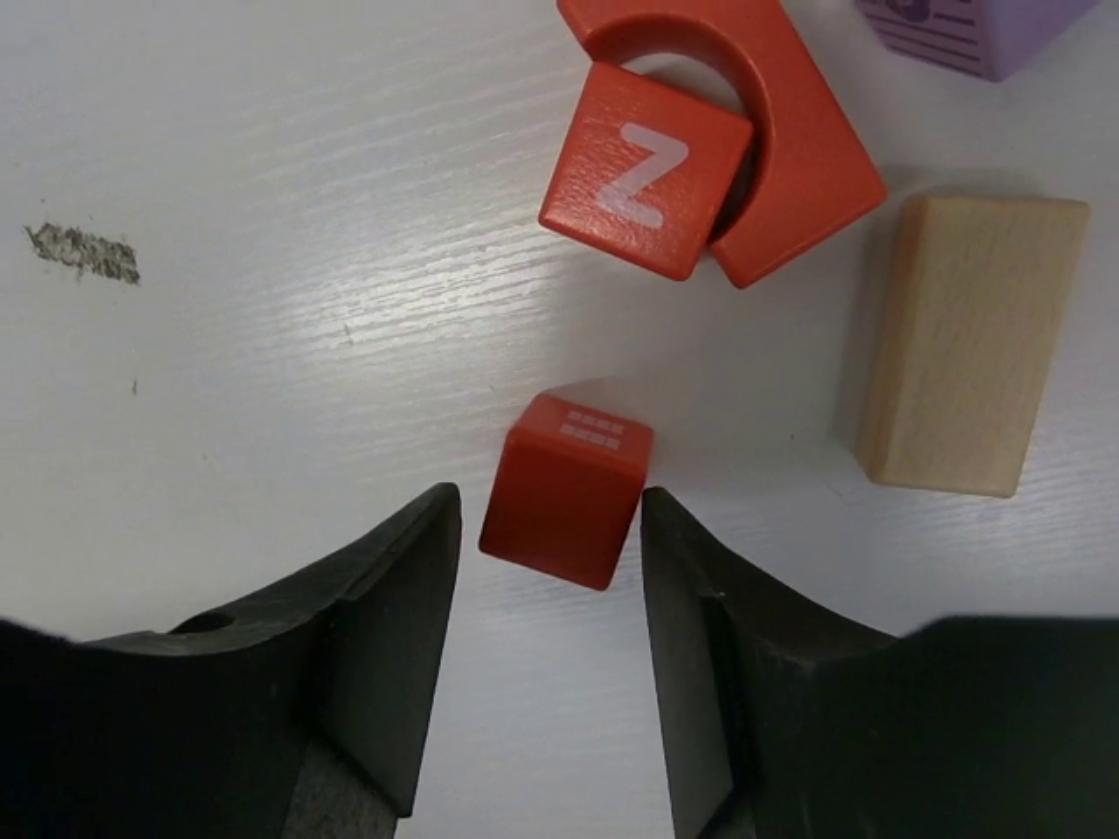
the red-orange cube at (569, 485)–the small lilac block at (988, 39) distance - 10 cm
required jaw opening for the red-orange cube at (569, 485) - 3 cm
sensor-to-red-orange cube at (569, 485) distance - 14 cm
